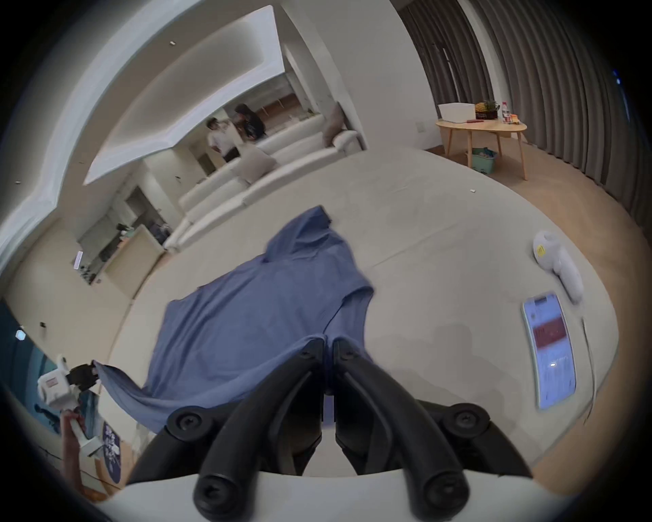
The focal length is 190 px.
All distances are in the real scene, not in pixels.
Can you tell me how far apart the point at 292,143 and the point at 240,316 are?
2251 millimetres

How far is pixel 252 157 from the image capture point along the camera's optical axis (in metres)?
1.98

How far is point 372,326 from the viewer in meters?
0.26

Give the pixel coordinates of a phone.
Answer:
[548,349]

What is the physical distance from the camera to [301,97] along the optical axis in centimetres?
402.5

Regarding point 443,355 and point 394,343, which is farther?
point 394,343

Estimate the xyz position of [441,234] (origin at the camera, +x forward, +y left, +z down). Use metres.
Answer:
(0.314, -0.214, -0.049)

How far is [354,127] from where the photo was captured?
156.5cm

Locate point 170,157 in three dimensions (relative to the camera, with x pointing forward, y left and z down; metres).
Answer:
(3.899, 4.553, -3.046)

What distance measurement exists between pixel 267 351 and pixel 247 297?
0.15m

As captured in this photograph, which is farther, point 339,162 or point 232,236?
point 339,162

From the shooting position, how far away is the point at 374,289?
302 mm

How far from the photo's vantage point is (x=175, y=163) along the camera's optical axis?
13.572 ft

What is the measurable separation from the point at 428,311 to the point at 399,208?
26.3 cm

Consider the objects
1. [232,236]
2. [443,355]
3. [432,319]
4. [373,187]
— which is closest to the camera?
[443,355]

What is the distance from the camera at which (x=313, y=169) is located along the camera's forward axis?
1705 millimetres

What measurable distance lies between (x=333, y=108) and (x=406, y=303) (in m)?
2.09

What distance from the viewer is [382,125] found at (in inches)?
54.23

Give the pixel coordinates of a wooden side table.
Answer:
(490, 126)
